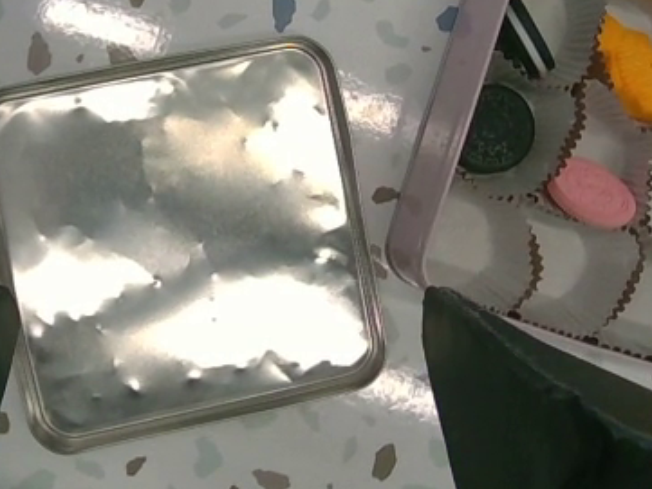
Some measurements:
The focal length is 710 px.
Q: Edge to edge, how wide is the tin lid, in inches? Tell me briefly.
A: It's about 7.3in across.
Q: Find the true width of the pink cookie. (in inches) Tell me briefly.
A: About 1.6in.
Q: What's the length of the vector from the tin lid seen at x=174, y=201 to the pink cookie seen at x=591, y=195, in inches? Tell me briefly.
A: Around 8.2in, point to point.
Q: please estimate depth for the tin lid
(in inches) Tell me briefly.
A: The depth is 14.1in.
